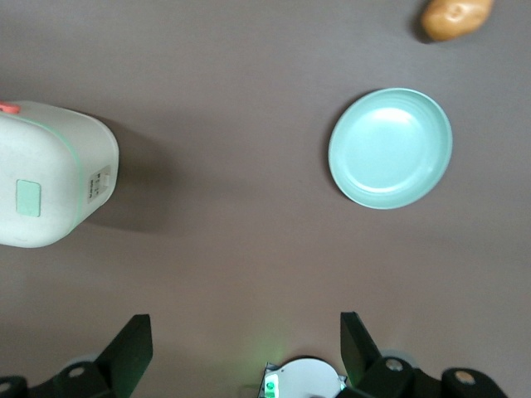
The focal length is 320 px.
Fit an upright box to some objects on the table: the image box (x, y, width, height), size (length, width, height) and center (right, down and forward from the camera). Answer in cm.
turquoise plate: [329, 88, 123, 121]; [19.5, 19.4, 2.0]; [20.4, -8.0, 52.7] cm

